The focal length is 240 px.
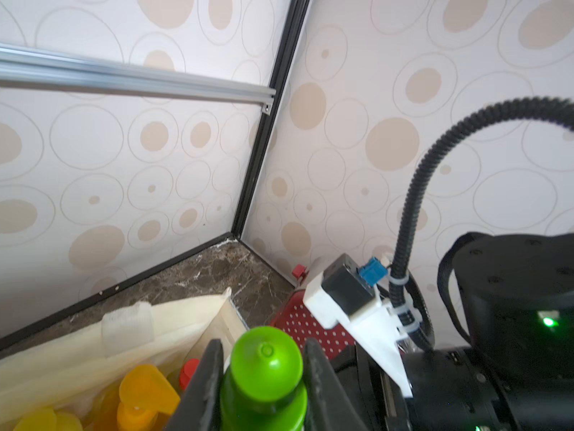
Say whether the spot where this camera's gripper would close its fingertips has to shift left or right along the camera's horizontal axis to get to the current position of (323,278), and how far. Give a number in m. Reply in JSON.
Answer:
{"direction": "right", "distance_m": 0.037}

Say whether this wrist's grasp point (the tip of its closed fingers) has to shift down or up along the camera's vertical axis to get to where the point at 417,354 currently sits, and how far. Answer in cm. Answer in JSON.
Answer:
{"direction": "down", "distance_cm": 5.4}

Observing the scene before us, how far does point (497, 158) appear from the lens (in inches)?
18.38

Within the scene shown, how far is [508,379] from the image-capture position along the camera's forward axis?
0.536ft

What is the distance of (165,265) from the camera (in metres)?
0.622

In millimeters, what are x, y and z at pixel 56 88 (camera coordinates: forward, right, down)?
(294, -314, -161)

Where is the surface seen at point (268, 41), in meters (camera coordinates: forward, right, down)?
(0.558, -0.045, -0.379)

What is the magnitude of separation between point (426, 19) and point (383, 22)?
0.075 metres

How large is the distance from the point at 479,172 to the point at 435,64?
0.667ft

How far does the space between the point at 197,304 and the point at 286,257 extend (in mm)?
548

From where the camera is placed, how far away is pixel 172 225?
60.8cm

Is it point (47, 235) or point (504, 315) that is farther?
point (47, 235)

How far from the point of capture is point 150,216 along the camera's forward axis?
0.537 m

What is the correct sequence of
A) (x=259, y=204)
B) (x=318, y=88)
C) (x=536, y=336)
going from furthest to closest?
(x=259, y=204)
(x=318, y=88)
(x=536, y=336)

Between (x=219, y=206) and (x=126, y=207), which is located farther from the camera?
(x=219, y=206)

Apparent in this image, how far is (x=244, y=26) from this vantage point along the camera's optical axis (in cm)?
48.7

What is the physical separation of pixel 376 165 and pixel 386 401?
0.475 m

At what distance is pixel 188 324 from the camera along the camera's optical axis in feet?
0.814

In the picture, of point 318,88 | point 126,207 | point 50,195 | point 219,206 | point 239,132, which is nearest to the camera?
point 50,195

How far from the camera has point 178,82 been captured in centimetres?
39.9

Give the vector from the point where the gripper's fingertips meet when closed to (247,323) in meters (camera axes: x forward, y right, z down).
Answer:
(0.477, -0.087, 0.191)

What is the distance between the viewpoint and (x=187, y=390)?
0.066 m

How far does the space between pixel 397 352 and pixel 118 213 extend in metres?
0.524

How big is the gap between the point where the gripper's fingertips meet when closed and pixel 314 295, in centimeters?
9.5

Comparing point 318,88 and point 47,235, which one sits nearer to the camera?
point 47,235

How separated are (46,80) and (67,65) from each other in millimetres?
30

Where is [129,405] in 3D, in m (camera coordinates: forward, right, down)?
(0.179, -0.126, 0.141)
